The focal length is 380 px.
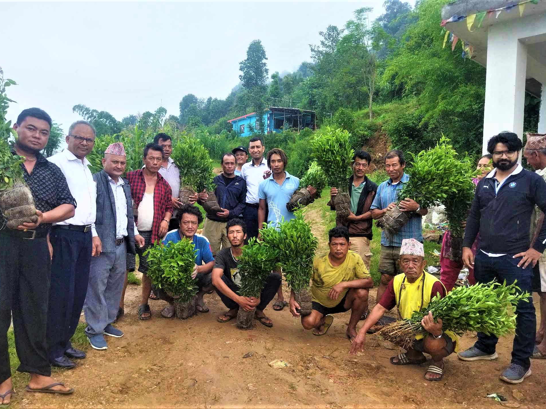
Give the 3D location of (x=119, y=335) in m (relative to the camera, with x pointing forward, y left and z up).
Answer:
(4.48, 1.82, -1.54)

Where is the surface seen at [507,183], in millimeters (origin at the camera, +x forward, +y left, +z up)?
(3646, -2261, 198)

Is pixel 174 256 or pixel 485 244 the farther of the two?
pixel 174 256

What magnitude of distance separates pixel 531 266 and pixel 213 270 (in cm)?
335

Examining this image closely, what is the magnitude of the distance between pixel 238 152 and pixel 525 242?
14.1 feet

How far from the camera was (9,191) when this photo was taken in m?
2.87

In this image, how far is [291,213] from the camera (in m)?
5.39

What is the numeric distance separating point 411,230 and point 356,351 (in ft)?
5.81

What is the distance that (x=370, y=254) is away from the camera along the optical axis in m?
5.32

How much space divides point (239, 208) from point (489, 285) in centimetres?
335

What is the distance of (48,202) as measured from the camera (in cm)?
324

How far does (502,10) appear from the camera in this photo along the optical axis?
6309 mm

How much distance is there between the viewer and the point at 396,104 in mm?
26966

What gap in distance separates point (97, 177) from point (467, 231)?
4.14 m

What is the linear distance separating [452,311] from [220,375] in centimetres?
222

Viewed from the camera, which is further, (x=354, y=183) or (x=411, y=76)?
(x=411, y=76)

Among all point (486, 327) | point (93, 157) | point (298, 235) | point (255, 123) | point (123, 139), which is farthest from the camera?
point (255, 123)

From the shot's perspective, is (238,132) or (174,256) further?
(238,132)

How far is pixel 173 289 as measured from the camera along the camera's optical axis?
4.67 metres

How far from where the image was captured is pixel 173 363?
152 inches

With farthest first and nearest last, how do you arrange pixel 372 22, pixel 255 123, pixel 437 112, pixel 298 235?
pixel 255 123, pixel 372 22, pixel 437 112, pixel 298 235

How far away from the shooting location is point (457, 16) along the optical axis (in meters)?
6.81

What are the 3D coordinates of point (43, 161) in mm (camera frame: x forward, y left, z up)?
(3322, 2005, 377)
